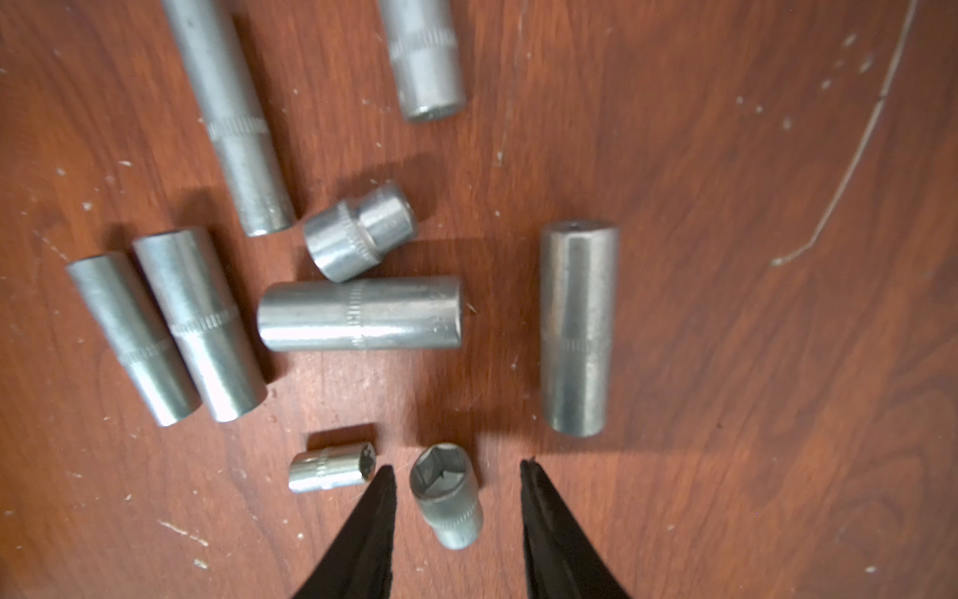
how far away is the short socket from the camera in this shot
Round it.
3 inches.
